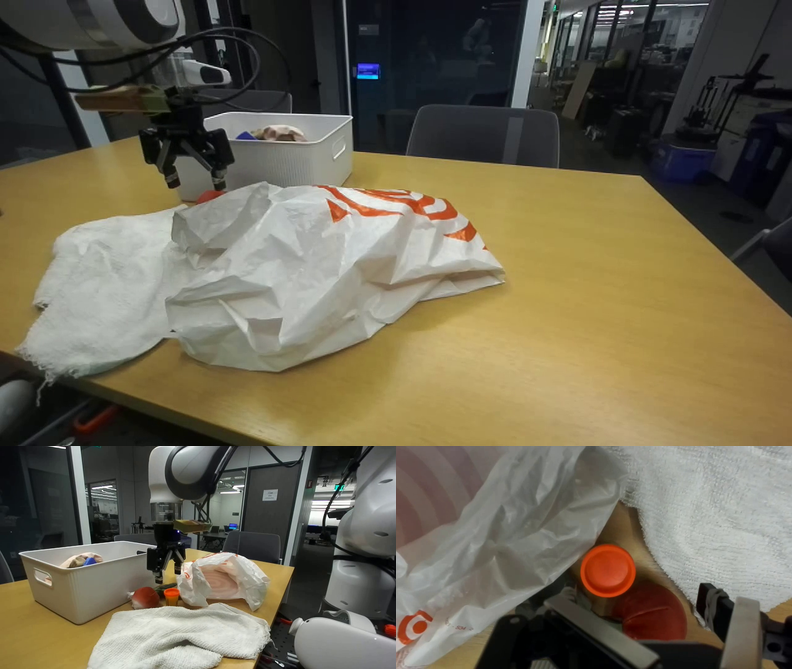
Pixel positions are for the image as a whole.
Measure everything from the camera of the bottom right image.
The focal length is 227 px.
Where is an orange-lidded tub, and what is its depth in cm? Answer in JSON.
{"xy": [608, 571], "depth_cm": 20.6}
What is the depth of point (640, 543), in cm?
25.7
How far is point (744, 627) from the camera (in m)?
0.096
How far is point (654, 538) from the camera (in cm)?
25.2
